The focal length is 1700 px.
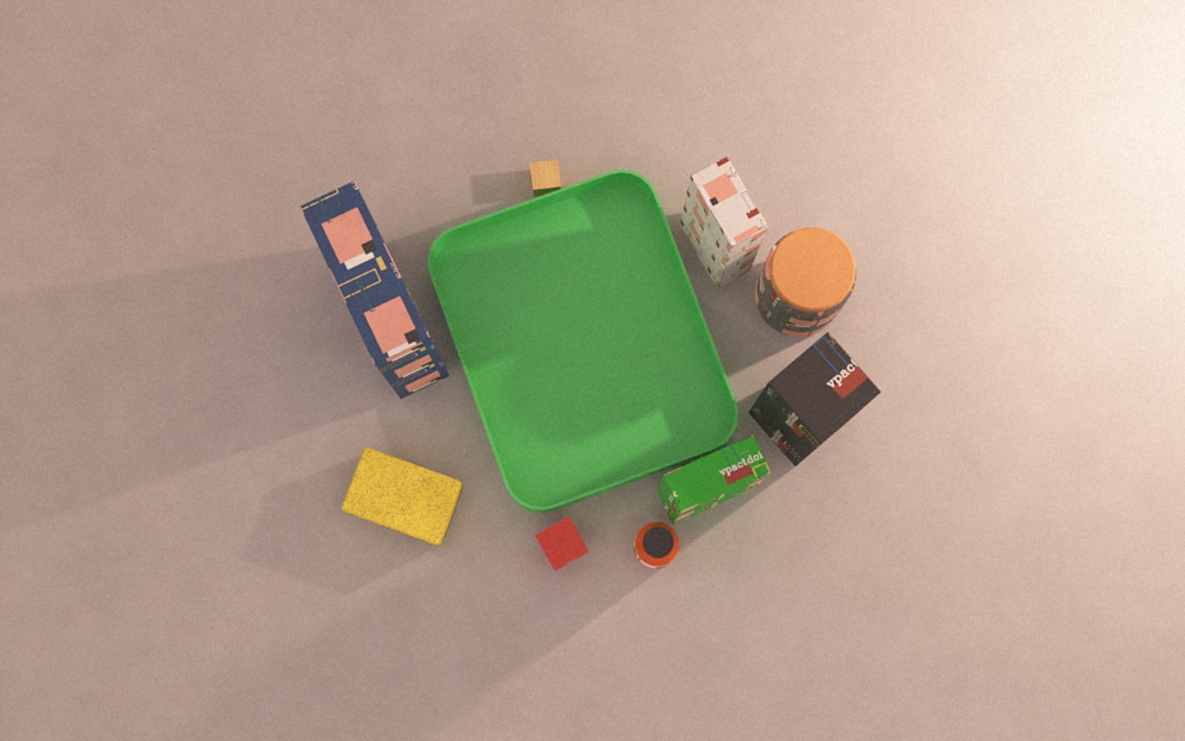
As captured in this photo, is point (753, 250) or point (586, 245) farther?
point (586, 245)

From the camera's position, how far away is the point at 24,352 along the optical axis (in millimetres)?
1750

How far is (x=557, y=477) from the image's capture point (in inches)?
67.95

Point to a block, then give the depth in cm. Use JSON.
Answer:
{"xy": [562, 544], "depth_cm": 167.9}

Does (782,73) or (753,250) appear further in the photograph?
(782,73)

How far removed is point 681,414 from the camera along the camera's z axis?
68.37 inches

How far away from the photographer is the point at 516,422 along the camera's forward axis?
1.735 meters

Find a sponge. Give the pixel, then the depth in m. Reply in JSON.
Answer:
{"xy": [402, 496], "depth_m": 1.687}

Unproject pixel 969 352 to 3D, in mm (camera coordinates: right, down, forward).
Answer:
(389, -19, 1751)

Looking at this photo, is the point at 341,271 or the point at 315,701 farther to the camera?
the point at 315,701

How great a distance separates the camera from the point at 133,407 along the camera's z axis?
5.710ft

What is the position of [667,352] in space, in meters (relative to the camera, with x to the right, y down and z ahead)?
(0.078, -0.019, 1.747)

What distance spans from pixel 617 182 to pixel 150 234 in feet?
1.609

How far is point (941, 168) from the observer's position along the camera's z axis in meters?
1.783

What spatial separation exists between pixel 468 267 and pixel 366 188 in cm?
13.8

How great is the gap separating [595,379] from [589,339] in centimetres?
4.2

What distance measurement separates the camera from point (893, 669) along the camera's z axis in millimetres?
1698

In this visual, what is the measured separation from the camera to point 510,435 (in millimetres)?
1733

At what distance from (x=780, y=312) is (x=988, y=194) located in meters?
0.284
